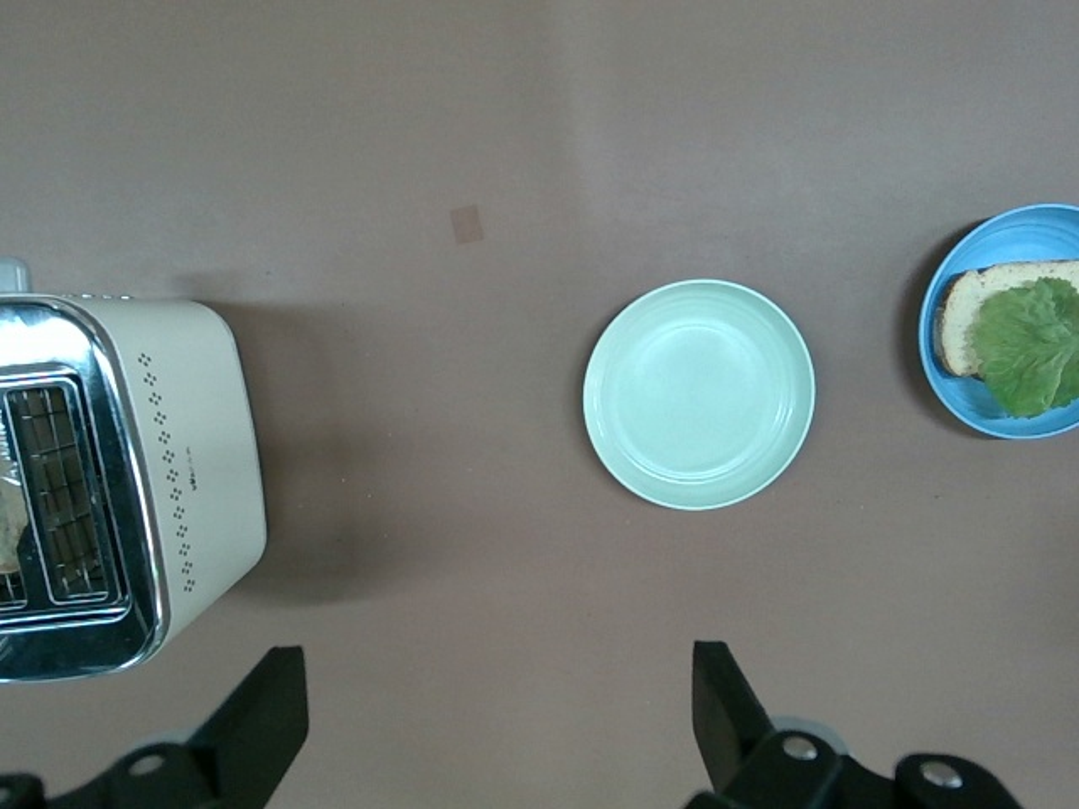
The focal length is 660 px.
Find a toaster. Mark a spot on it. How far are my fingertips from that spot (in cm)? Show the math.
Where the fingertips would meet: at (503, 658), depth: about 16.4 cm
Toaster: at (171, 454), depth: about 44.0 cm
Ahead = object depth - fingertip depth = 44.0 - 16.4 = 27.6 cm
Right of the fingertips: about -24.3 cm
Down from the fingertips: about -3.3 cm
Distance = sqrt(ahead^2 + right^2 + down^2) = sqrt(27.6^2 + (-24.3)^2 + (-3.3)^2) = 36.9 cm
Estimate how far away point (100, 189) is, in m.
0.55
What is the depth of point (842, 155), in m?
0.55
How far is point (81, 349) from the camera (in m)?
0.39
